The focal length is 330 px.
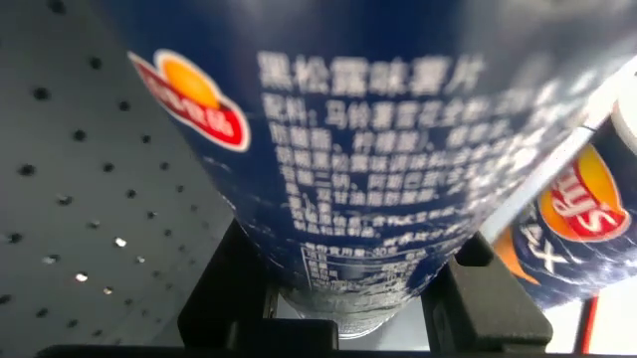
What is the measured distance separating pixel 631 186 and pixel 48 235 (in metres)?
0.266

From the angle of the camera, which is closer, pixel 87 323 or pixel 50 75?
pixel 50 75

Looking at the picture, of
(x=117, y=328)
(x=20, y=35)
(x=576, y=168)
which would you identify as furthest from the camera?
(x=117, y=328)

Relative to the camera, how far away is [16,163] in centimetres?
13.2

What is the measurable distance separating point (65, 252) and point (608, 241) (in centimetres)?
27.0

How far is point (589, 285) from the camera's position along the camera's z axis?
17.9 cm

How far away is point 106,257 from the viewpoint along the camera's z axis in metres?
0.192

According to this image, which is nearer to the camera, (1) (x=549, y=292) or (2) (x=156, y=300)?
(1) (x=549, y=292)

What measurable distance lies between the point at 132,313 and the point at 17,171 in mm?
141

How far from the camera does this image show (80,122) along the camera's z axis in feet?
0.477

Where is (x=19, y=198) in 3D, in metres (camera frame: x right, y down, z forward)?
(-0.128, 0.007, 0.139)

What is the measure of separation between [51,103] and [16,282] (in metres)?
0.090

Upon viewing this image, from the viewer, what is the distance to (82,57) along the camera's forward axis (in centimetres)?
13.5

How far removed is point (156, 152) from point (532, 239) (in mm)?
226

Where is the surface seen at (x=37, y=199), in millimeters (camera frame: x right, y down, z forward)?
(-126, 7, 145)

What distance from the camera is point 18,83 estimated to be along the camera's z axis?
12.2 cm

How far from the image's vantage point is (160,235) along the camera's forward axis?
221mm

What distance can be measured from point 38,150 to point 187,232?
0.398 ft

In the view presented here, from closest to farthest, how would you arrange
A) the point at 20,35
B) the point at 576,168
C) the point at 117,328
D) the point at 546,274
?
the point at 20,35, the point at 576,168, the point at 546,274, the point at 117,328

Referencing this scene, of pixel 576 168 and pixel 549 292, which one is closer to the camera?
pixel 576 168

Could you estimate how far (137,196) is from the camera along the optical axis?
0.626 feet

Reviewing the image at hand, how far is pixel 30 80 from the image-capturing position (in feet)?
0.409

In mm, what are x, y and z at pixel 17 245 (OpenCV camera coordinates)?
(-137, 28, 147)
